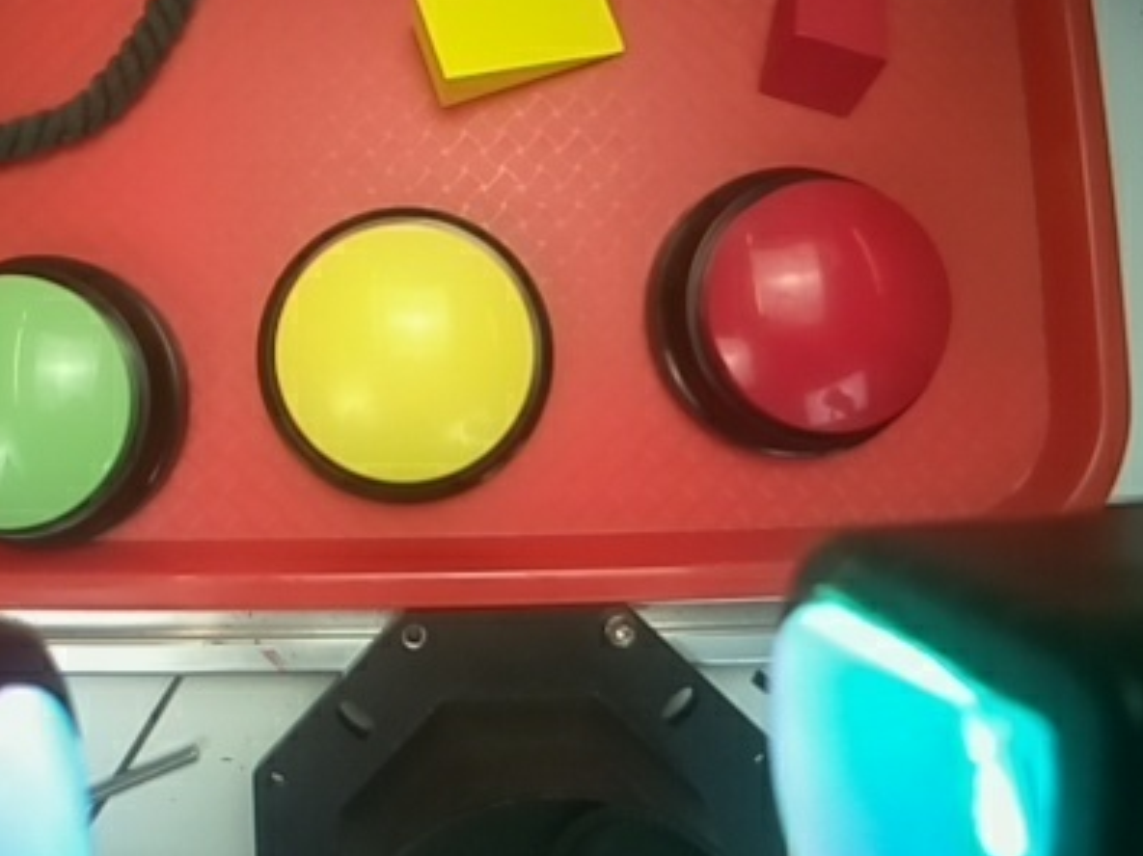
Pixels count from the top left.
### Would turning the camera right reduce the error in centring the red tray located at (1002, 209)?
yes

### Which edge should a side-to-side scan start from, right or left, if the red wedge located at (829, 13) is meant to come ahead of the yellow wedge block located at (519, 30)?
right

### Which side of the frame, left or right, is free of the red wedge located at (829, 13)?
left

